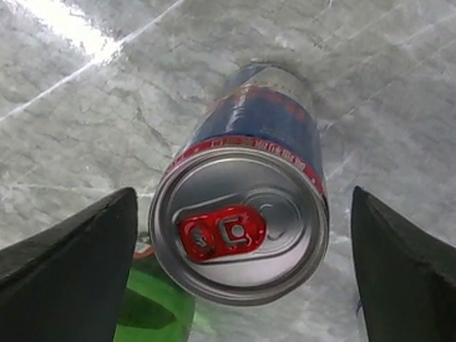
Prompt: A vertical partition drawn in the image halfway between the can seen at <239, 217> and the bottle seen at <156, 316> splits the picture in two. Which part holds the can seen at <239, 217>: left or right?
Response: Right.

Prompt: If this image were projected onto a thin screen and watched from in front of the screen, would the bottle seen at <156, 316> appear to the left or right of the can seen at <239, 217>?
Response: Left.

